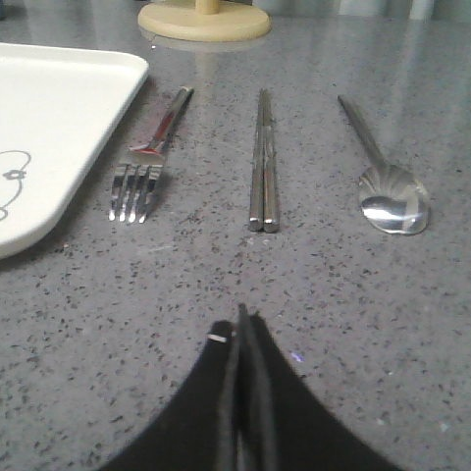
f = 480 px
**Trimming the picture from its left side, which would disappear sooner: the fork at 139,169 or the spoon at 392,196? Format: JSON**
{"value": "the fork"}

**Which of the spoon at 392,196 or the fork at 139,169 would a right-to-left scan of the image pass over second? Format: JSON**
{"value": "the fork"}

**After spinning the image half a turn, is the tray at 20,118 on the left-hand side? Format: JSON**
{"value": "no"}

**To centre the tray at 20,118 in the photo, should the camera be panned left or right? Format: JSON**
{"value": "left"}

